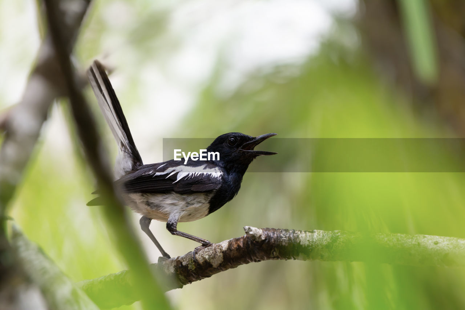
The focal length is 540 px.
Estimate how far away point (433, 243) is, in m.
0.268
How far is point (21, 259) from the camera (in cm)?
24.8
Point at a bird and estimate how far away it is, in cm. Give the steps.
Position in the image: (172, 176)
Opposite edges: (89, 79), (228, 201)
Size in pixels = √((228 - 89)² + (201 - 79)²) = 185 px
Real size ≈ 13.3 cm
Distance = focal length · real size / size in pixels = 540 · 13.3 / 185 = 38.8 cm
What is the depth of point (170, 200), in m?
0.387
